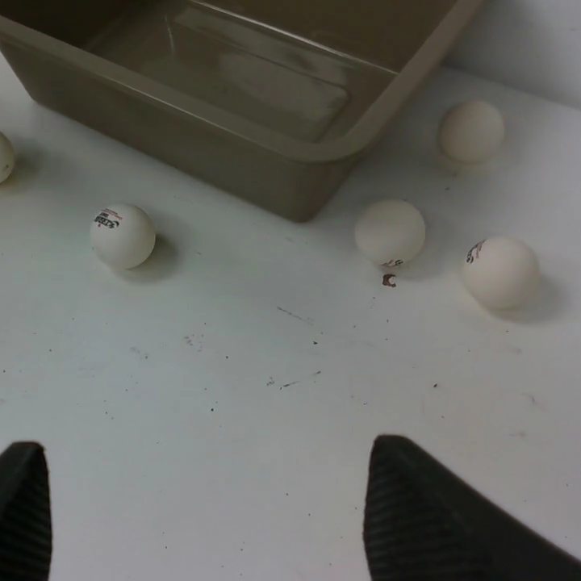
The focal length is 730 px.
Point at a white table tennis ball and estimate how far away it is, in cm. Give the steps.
Pixel: (122, 232)
Endpoints: (115, 205), (131, 268)
Size in the image = sqrt((131 - 115)^2 + (268 - 205)^2) = 65 px
True size ≈ 3.8 cm
Depth = focal length * true size / size in the image = 730 * 3.8 / 65 = 42.7 cm
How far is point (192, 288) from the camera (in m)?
0.447
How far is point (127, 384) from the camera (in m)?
0.411
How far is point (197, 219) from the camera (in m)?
0.478
